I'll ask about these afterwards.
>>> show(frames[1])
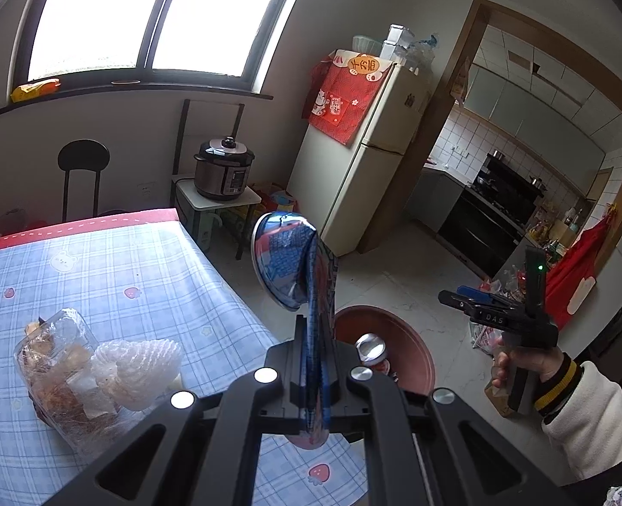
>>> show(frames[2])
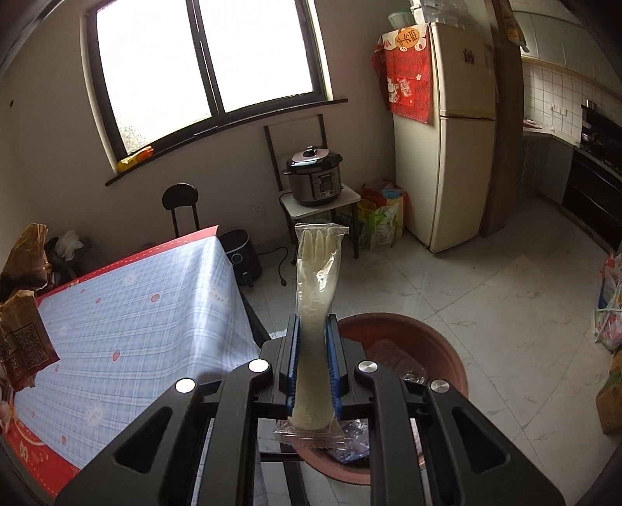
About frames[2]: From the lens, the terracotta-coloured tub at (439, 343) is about 30cm away.
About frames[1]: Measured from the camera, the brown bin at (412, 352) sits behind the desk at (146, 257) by 12cm.
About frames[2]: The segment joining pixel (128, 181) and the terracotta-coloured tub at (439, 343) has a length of 162cm.
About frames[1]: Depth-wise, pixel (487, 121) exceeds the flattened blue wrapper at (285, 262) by 235cm.
